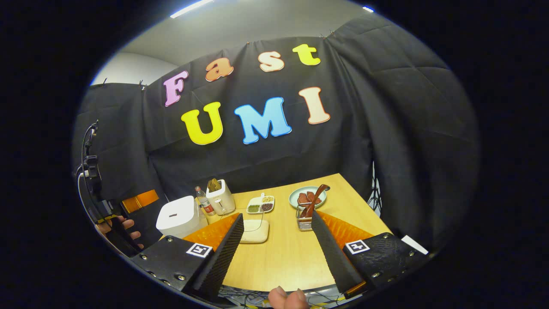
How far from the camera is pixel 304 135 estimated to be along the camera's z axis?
0.929m

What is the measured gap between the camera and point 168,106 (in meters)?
0.769

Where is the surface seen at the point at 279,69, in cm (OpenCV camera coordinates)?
(3.0, -72.2, 80.3)

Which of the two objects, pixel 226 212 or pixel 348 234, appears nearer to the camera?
pixel 348 234

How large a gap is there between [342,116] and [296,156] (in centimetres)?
47.7

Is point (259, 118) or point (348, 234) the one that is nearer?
point (348, 234)

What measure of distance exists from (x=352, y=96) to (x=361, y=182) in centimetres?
71.8

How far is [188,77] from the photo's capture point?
740 millimetres

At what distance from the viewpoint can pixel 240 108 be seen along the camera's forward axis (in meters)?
0.860

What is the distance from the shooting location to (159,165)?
2.847 ft

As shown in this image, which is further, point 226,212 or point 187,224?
point 226,212

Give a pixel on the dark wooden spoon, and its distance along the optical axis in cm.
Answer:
[315, 198], 48.2 cm

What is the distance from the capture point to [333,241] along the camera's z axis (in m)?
0.077

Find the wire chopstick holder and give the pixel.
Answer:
(303, 222)

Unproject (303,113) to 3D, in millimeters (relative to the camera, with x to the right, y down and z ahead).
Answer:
(193, -343, 890)

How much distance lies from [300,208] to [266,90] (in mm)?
837

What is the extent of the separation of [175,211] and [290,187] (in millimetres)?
704

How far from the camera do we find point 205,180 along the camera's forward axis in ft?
3.136

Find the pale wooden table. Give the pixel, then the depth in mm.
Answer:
(283,262), 344 mm

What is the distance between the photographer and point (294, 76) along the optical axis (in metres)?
0.817
